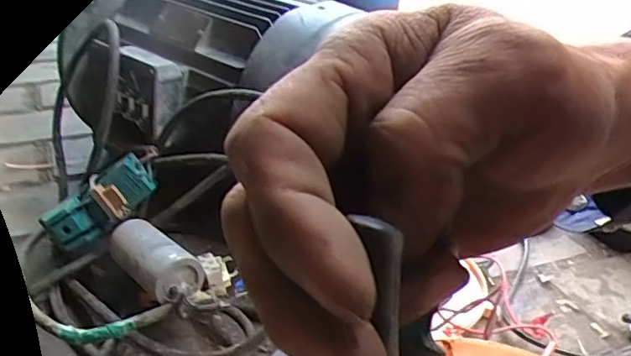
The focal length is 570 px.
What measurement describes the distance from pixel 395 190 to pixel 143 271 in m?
0.435

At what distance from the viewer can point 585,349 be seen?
0.574 metres

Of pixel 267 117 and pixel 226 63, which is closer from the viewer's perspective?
pixel 267 117

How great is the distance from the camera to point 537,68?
131mm

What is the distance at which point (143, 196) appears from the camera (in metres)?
0.614

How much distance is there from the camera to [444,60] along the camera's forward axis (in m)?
0.139

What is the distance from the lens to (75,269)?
23.41 inches

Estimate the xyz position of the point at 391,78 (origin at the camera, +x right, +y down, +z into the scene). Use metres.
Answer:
(0.019, -0.026, 0.147)

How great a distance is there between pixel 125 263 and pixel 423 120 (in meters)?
0.482

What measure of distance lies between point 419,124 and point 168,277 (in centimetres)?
42.1

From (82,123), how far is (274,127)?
0.865 meters

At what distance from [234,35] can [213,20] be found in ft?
0.116

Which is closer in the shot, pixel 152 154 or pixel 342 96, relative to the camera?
pixel 342 96

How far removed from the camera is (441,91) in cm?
13.3

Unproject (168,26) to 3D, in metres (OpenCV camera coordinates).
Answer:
(-0.183, -0.189, 0.713)

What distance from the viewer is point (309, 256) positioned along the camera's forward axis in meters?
0.117

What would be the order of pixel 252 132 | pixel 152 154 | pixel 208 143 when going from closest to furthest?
pixel 252 132 → pixel 152 154 → pixel 208 143

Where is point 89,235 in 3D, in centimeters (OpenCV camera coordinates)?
(-23.6, 6.0, 59.7)

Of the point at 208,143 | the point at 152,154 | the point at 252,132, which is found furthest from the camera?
the point at 208,143

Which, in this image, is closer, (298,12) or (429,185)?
(429,185)

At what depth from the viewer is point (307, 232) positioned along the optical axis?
0.117 metres

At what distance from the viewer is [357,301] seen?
0.375 ft

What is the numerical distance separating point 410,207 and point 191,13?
0.628 metres
